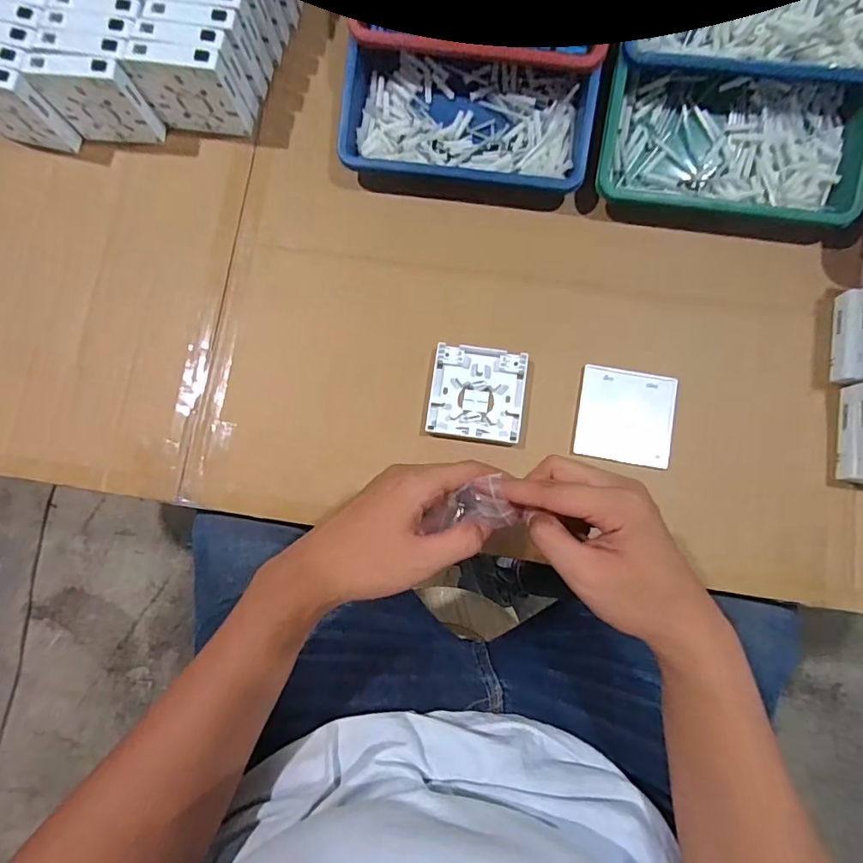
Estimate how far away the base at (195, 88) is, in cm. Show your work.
Endpoints: (128, 41), (251, 134)
Actual size ≈ 15.1 cm
Size in pixels = √((251 - 128)² + (134 - 41)²) = 154 px
Focal length ≈ 510 px
Depth = focal length · actual size / size in pixels = 510 · 15.1 / 154 = 50.0 cm
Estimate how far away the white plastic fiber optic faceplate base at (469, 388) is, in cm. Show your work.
Endpoints: (429, 388), (524, 402)
Actual size ≈ 9.2 cm
Size in pixels = √((524 - 429)² + (402 - 388)²) = 96 px
Depth = focal length · actual size / size in pixels = 510 · 9.2 / 96 = 48.9 cm
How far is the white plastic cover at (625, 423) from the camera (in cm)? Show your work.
Endpoints: (576, 410), (673, 425)
Actual size ≈ 9.1 cm
Size in pixels = √((673 - 576)² + (425 - 410)²) = 98 px
Depth = focal length · actual size / size in pixels = 510 · 9.1 / 98 = 47.4 cm
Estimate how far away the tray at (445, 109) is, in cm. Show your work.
Endpoints: (341, 104), (592, 134)
Actual size ≈ 25.0 cm
Size in pixels = √((592 - 341)² + (134 - 104)²) = 253 px
Depth = focal length · actual size / size in pixels = 510 · 25.0 / 253 = 50.4 cm
